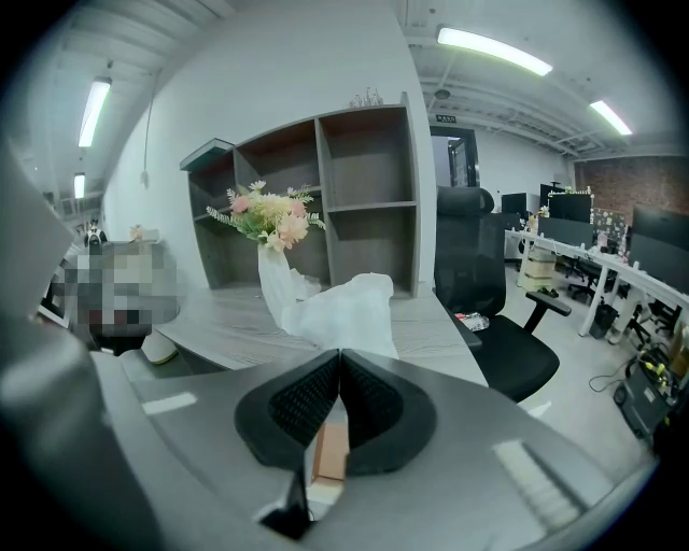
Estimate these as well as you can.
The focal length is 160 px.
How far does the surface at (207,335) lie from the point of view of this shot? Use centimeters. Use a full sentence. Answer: The surface at (207,335) sits 35.0 cm from the camera.
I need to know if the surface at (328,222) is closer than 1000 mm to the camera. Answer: yes
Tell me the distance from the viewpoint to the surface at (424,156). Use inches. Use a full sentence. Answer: From where the picture was taken, the surface at (424,156) is about 17.0 in away.
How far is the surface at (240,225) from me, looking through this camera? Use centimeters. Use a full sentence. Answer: The surface at (240,225) is at a depth of 30.1 cm.
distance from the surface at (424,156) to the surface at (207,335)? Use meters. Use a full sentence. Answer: The segment joining the surface at (424,156) and the surface at (207,335) has a length of 0.836 m.
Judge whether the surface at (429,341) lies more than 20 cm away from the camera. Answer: yes
